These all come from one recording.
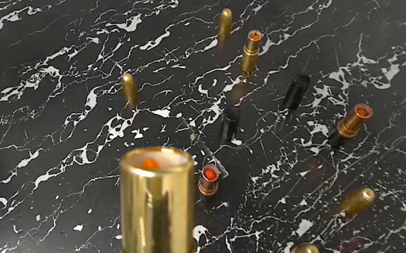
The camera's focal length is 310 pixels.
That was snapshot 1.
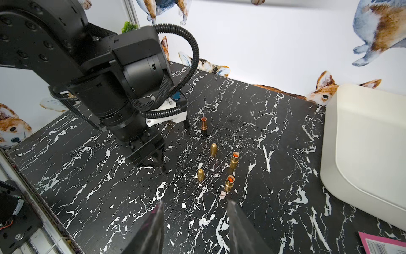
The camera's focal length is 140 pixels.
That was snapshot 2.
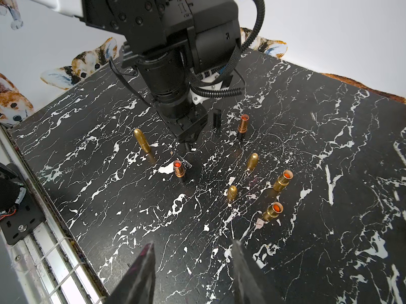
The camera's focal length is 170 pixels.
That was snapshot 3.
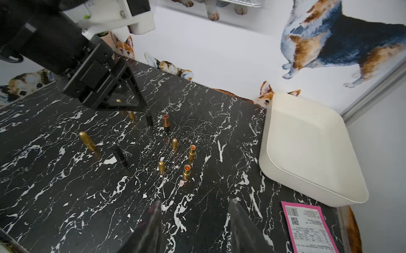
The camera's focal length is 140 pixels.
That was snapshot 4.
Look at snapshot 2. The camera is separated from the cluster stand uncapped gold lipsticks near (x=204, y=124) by 0.427 meters.
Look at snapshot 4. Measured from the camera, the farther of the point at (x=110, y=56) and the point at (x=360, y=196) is the point at (x=360, y=196).
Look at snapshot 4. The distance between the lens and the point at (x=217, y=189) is 0.397 meters.
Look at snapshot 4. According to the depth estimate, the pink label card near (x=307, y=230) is 0.354 meters from the camera.
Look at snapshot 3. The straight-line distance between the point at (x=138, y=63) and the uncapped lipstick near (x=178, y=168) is 0.185 meters.
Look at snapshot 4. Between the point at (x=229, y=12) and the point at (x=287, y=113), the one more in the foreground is the point at (x=229, y=12).
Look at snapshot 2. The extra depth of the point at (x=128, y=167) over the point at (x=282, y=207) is 0.086 meters.
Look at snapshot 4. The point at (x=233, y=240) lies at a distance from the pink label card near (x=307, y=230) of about 0.400 meters.
